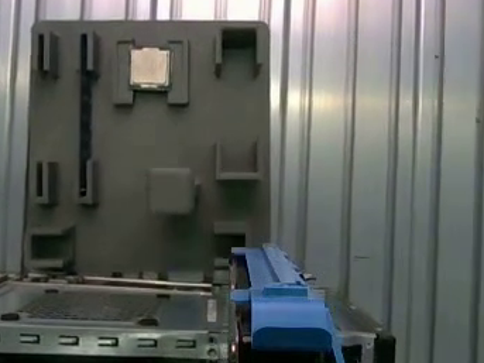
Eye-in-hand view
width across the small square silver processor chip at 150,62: 3.3cm
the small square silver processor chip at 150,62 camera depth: 47.6cm
